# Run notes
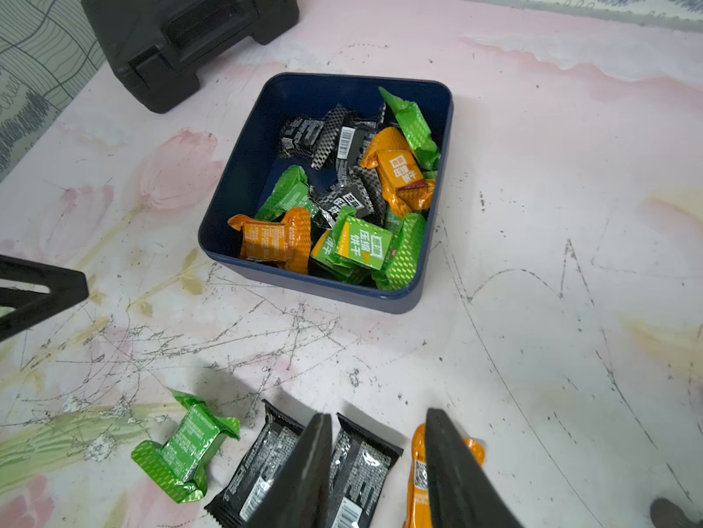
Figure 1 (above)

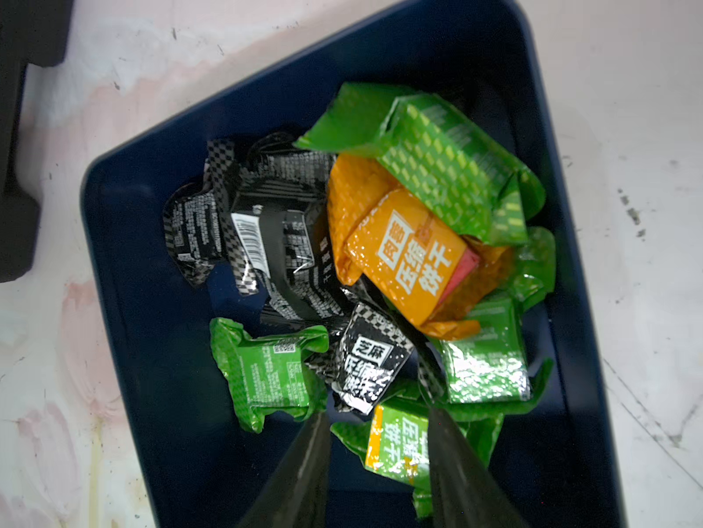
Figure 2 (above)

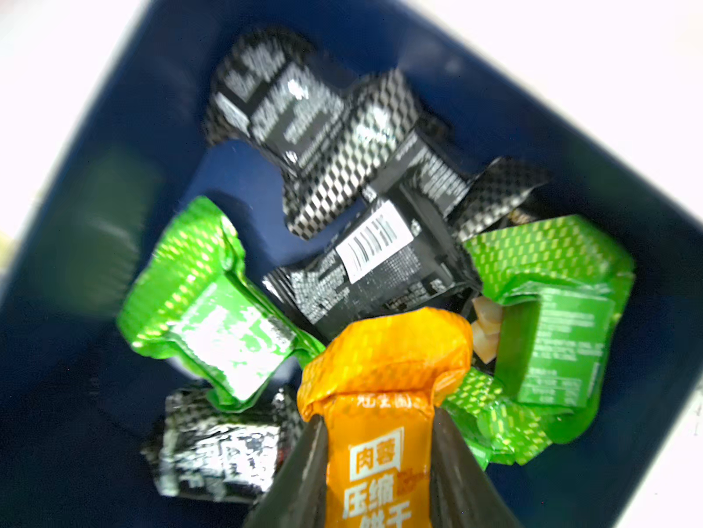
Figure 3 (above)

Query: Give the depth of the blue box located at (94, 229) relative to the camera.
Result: approximately 0.101m
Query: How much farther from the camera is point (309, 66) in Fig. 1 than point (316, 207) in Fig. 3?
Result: 0.262m
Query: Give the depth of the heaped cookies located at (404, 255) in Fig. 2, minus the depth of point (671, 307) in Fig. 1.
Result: -0.105m
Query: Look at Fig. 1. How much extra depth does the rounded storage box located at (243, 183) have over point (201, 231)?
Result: approximately 0.041m
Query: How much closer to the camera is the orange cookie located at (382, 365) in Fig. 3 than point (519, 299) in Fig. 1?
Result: 0.149m
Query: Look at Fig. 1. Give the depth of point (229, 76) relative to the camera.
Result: approximately 0.403m
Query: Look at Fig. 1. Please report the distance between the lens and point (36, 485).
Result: approximately 0.275m
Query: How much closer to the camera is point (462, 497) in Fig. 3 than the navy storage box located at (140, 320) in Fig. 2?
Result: 0.091m
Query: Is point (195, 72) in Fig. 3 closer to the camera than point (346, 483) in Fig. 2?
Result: yep
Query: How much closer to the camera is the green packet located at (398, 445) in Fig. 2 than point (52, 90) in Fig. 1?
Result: 0.342m
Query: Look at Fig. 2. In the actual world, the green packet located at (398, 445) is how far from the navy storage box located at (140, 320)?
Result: approximately 0.134m
